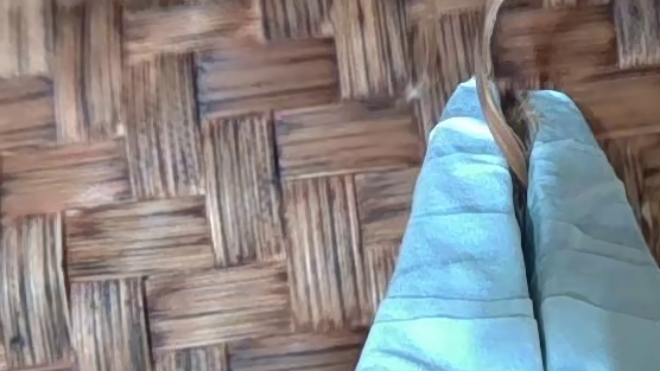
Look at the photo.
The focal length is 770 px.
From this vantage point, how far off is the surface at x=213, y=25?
Roughly 5.7 inches

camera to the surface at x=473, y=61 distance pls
Roughly 5.5 inches

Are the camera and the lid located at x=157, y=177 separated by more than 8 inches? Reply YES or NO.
NO

